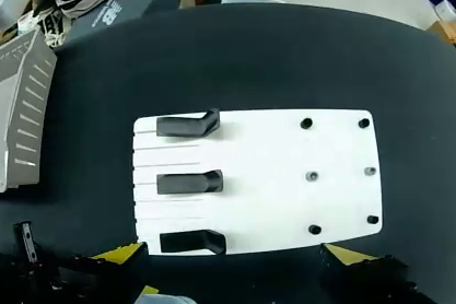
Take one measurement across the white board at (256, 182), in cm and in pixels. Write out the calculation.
Actual size ≈ 15.8 cm
Edges: (253, 110), (260, 251)
Size in pixels = √((260 − 253)² + (251 − 110)²) = 141 px
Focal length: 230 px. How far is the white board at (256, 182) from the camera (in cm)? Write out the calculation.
Distance = focal length × actual size ÷ size in pixels = 230 × 15.8 ÷ 141 = 25.8 cm
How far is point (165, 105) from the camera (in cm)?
26.5
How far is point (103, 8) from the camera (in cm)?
42.2
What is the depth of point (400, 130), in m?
0.268
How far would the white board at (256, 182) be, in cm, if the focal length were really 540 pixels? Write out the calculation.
Distance = focal length × actual size ÷ size in pixels = 540 × 15.8 ÷ 141 = 60.5 cm
